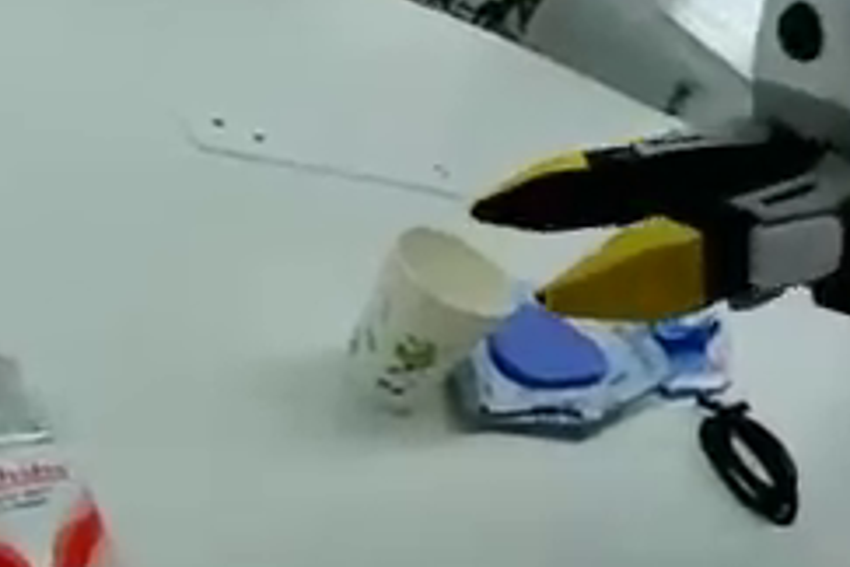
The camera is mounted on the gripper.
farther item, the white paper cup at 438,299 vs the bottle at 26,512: The white paper cup
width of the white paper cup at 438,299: 55 mm
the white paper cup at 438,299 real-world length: 90 mm
